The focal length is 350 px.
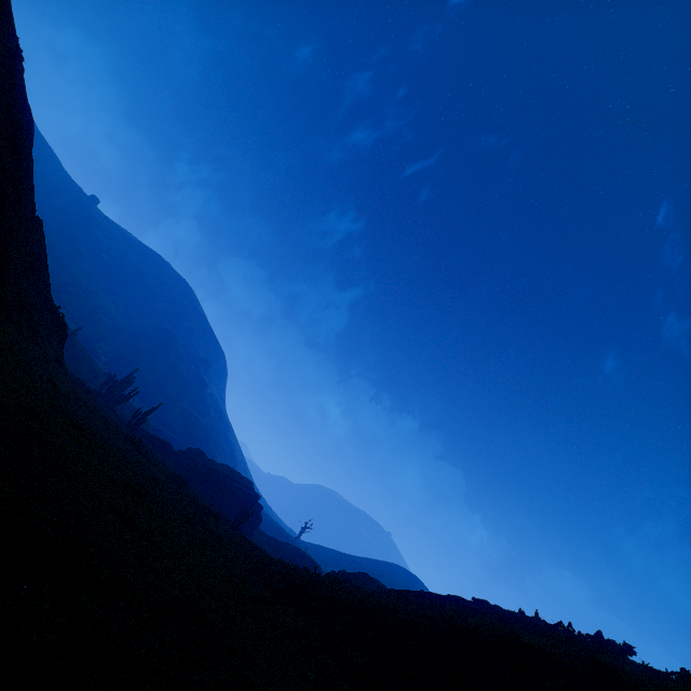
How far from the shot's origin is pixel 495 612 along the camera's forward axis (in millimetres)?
12961

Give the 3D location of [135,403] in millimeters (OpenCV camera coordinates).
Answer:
(-42129, 11588, 69312)

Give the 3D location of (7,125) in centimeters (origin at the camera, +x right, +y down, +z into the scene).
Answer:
(-1137, -738, 1160)

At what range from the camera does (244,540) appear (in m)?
17.0

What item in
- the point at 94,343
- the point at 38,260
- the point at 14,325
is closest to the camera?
the point at 14,325

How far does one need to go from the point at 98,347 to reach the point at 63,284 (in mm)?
15932

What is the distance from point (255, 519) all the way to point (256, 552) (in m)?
36.1

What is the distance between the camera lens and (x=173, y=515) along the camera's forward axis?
36.2 feet

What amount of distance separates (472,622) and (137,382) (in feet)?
268

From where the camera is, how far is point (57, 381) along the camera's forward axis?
14.8 metres

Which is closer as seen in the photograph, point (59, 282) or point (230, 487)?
point (230, 487)

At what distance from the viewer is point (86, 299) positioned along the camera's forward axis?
254ft

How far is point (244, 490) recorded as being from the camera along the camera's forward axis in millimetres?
45062

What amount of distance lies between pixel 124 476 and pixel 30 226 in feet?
40.2

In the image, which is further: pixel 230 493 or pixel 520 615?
pixel 230 493

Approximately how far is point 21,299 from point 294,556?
157 feet

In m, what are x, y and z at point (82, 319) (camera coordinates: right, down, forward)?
(-55.22, -5.56, 72.56)

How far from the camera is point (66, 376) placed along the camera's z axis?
17297 millimetres

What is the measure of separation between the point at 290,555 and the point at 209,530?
1627 inches

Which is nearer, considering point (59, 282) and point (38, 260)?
point (38, 260)

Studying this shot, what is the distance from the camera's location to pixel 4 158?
1160 centimetres

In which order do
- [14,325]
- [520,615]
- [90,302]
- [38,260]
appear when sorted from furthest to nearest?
[90,302], [38,260], [520,615], [14,325]

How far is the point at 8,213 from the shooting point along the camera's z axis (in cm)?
1217
